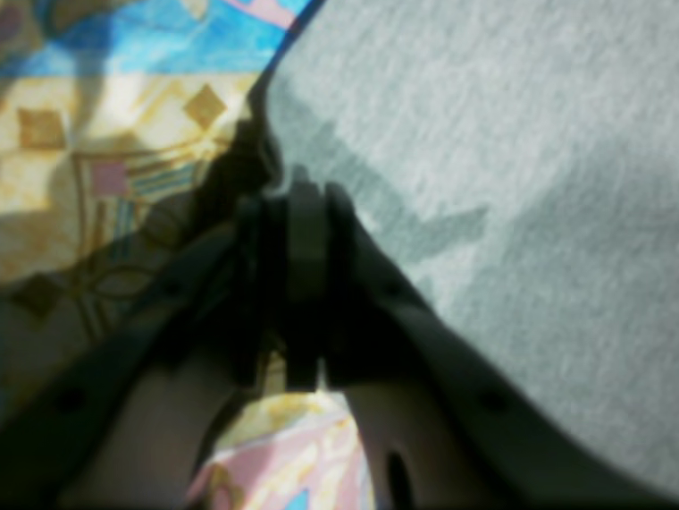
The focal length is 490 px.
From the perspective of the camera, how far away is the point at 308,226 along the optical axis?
0.315ft

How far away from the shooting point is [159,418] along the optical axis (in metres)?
0.07

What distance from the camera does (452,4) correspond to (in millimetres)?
134

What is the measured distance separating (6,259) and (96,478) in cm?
6.9

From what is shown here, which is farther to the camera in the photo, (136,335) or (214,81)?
(214,81)

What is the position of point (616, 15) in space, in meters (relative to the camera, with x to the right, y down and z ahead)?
(0.085, -0.074, 0.157)

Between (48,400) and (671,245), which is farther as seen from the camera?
(671,245)

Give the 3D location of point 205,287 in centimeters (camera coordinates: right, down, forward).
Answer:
(-2.4, 0.6, 8.4)

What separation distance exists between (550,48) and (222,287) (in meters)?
0.12

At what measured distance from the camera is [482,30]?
0.457ft

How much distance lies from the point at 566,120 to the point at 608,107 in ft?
0.06

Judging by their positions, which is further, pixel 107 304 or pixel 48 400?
pixel 107 304

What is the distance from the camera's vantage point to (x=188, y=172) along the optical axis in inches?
4.47

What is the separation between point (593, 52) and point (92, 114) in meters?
0.15

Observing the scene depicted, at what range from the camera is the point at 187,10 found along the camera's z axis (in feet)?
0.35

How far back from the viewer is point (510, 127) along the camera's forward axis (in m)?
0.15

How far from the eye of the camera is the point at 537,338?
16.3 centimetres

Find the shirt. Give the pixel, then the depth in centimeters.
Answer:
(563,142), 15.8 centimeters
